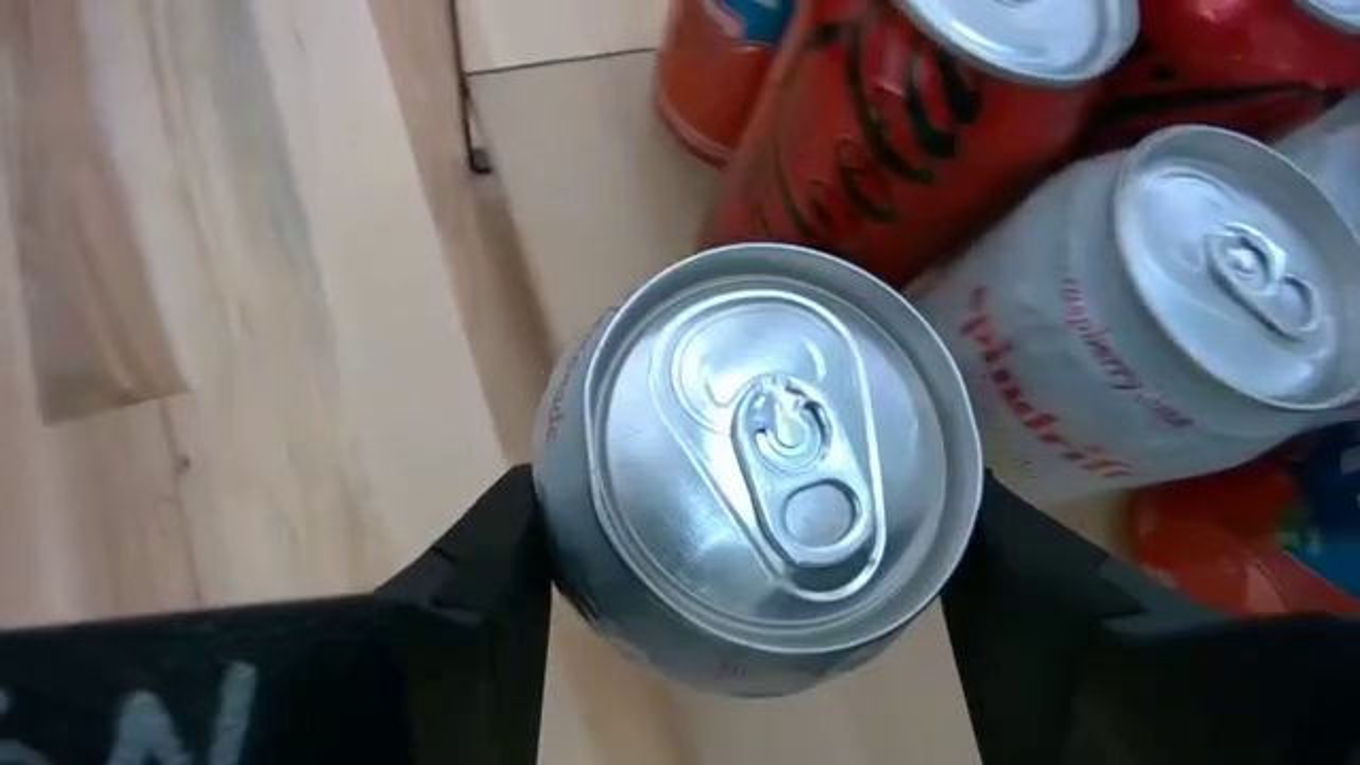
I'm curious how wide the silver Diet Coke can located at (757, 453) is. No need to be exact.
6 centimetres
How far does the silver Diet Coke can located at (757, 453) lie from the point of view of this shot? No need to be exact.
8 centimetres
